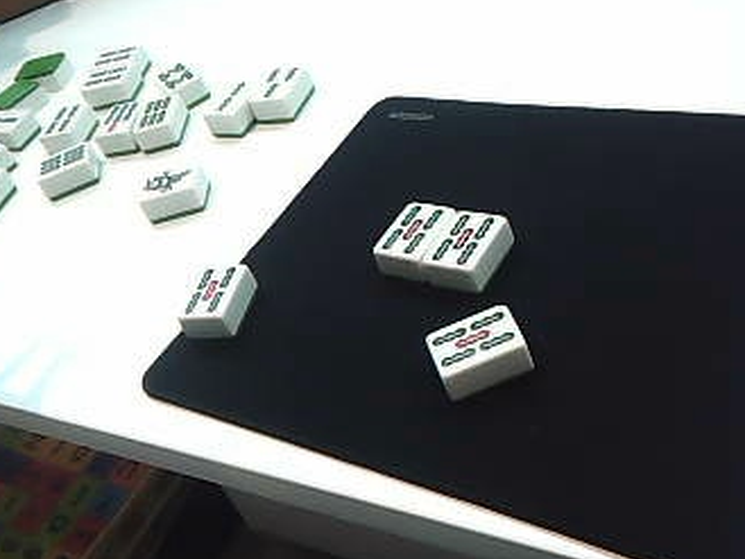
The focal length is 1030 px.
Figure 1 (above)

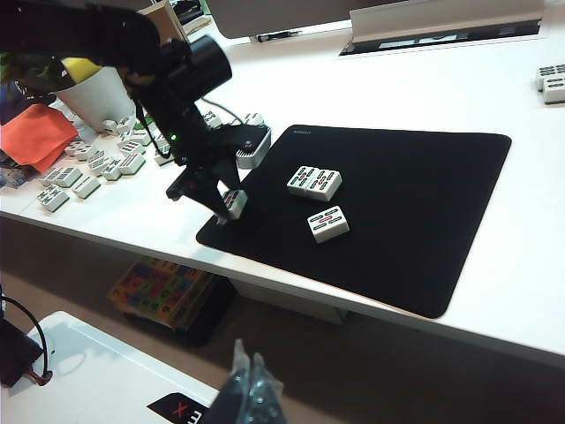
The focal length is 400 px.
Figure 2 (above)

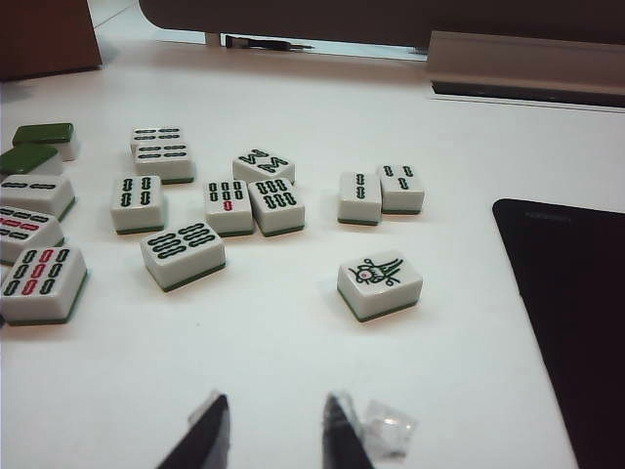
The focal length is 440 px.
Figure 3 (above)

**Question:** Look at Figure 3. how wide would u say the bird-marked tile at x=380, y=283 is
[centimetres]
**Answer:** The width across the bird-marked tile at x=380, y=283 works out to 4.8 centimeters.

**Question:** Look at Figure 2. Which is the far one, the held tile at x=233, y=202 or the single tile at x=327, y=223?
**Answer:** Of the held tile at x=233, y=202 and the single tile at x=327, y=223, the one farther from the camera is the held tile.

